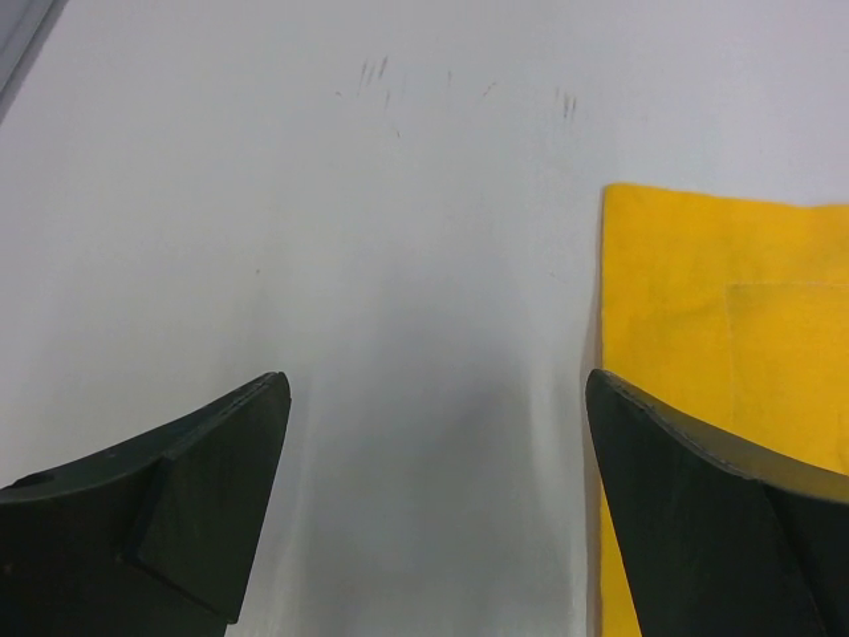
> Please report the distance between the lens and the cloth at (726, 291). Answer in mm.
196 millimetres
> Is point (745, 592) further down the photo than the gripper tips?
yes
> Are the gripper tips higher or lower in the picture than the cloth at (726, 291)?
lower
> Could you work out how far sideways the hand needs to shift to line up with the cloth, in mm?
111 millimetres to the right
